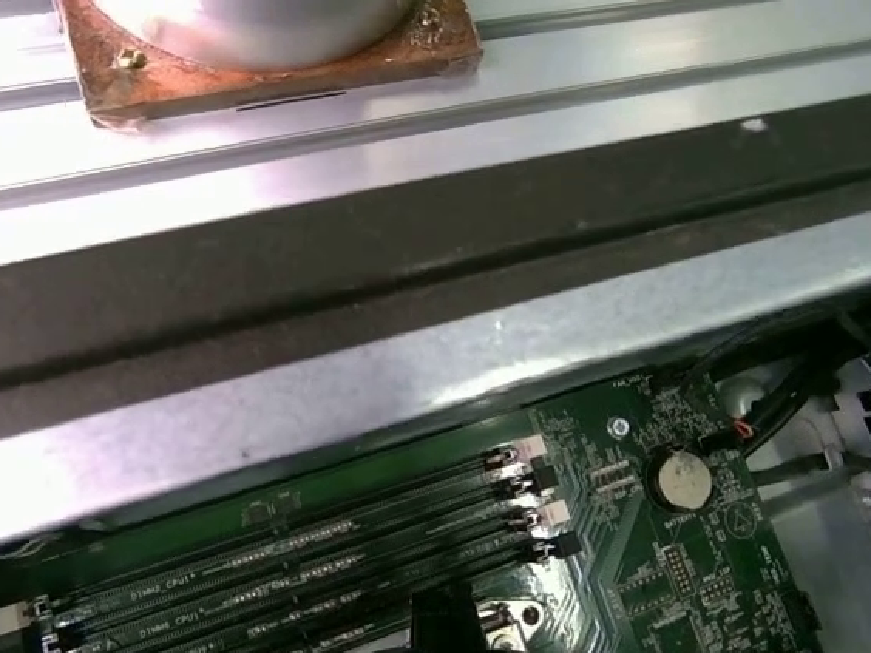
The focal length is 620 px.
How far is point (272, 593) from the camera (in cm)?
17.8
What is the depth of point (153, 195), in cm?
22.0
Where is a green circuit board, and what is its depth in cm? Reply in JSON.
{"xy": [678, 595], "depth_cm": 20.2}
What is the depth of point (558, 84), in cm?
26.3
